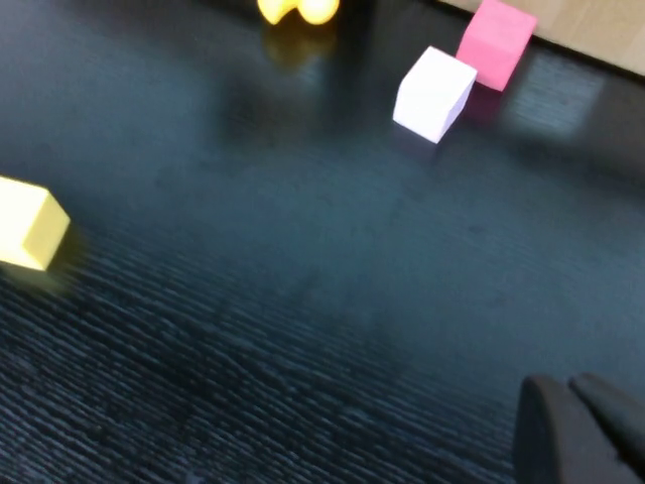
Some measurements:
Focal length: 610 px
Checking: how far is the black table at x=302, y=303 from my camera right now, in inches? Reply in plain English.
The distance from the camera to the black table at x=302, y=303 is 13.6 inches.
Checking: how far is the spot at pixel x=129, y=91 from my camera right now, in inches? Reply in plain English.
The distance from the camera to the spot at pixel x=129, y=91 is 15.8 inches.
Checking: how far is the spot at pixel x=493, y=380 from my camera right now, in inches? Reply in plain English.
The distance from the camera to the spot at pixel x=493, y=380 is 13.1 inches.
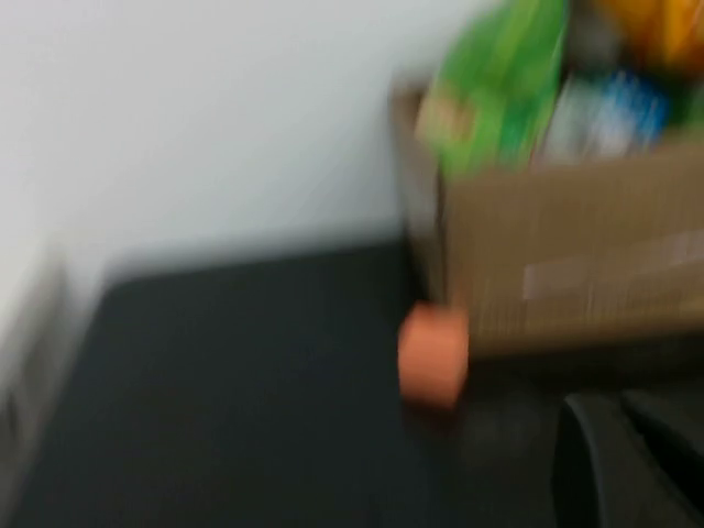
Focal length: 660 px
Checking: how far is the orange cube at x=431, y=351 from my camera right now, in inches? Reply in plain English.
The distance from the camera to the orange cube at x=431, y=351 is 16.9 inches.
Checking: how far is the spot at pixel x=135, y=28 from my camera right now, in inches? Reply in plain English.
The distance from the camera to the spot at pixel x=135, y=28 is 20.6 inches.
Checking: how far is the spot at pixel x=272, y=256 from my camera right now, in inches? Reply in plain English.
The distance from the camera to the spot at pixel x=272, y=256 is 22.6 inches.
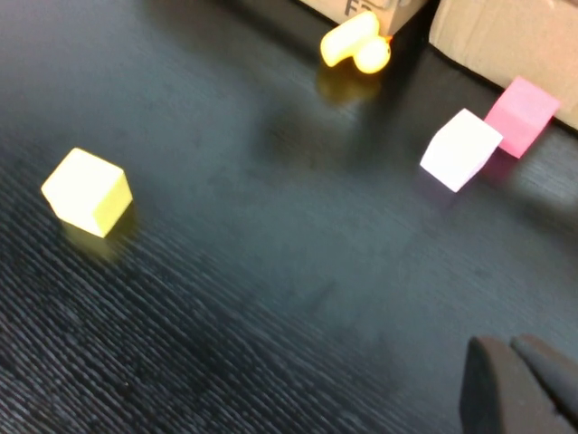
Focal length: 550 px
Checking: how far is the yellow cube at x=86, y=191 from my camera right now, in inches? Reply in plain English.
The distance from the camera to the yellow cube at x=86, y=191 is 13.2 inches.
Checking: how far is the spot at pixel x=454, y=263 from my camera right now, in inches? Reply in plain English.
The distance from the camera to the spot at pixel x=454, y=263 is 14.7 inches.
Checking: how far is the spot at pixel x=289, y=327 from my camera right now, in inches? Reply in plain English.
The distance from the camera to the spot at pixel x=289, y=327 is 13.4 inches.
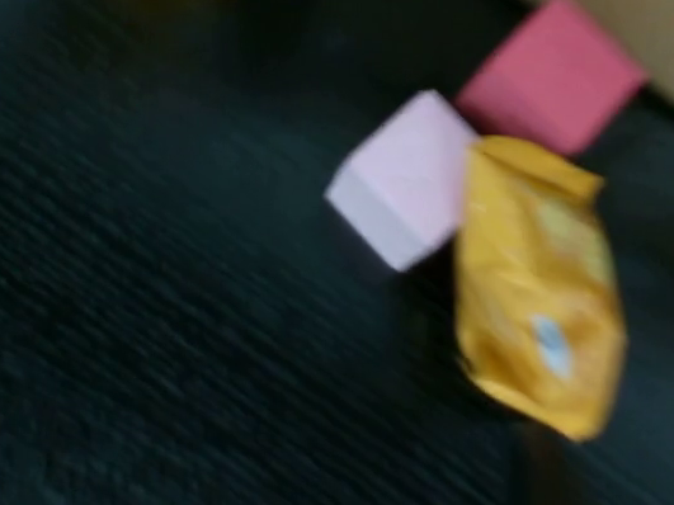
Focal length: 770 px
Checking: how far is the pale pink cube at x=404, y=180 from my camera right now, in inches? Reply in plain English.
The distance from the camera to the pale pink cube at x=404, y=180 is 9.0 inches.
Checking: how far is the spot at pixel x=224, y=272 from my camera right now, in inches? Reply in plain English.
The distance from the camera to the spot at pixel x=224, y=272 is 9.7 inches.
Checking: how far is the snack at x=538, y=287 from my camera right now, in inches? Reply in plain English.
The distance from the camera to the snack at x=538, y=287 is 8.6 inches.
